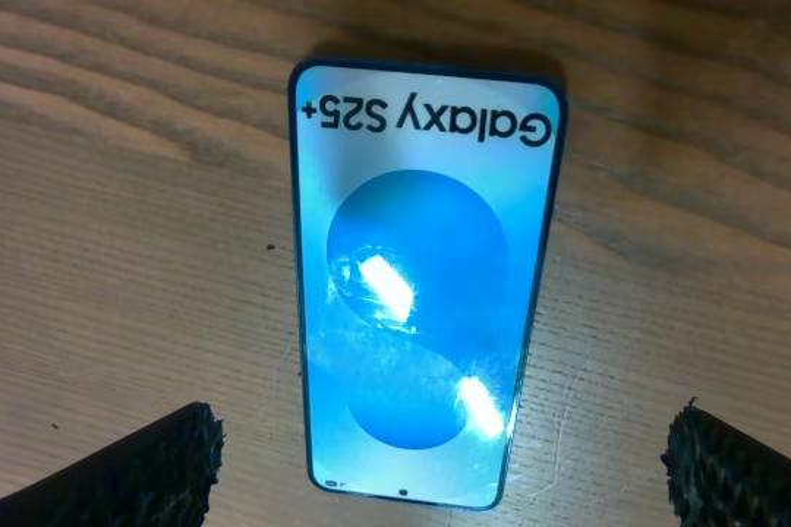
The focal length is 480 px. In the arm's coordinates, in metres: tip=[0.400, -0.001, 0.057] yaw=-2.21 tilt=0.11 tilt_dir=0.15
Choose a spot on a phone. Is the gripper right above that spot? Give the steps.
Phone: pixel (425, 141)
Spot straight below the gripper: (459, 303)
Offset right in the image ≈ -0.009 m
Offset up in the image ≈ 0.049 m
Image right, in the arm's axes = (cos(yaw), sin(yaw)) = (cos(-2.21), sin(-2.21)) = (-0.597, -0.803)
Image up, in the arm's axes = (-sin(yaw), cos(yaw)) = (0.803, -0.597)
Move = offset right × image right + offset up × image up = -0.009 × (-0.597, -0.803) + 0.049 × (0.803, -0.597) = (0.045, -0.022) m
Target = tip + move = (0.400, -0.001) + (0.045, -0.022) = (0.445, -0.023) m
Distance to move = √(0.045² + (-0.022)²) = 0.050 m
Lined up (within 0.02 m)? 0.050 ≥ 0.02, so no
